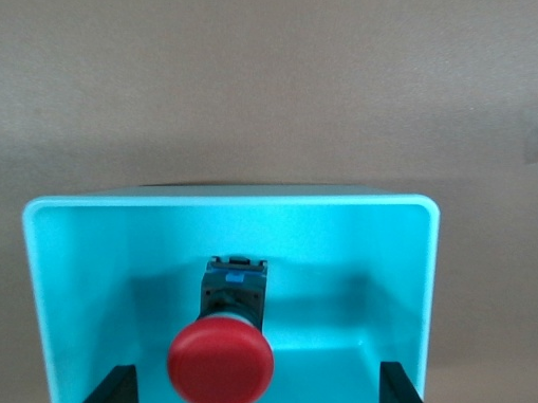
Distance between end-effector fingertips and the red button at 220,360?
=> 2.2 cm
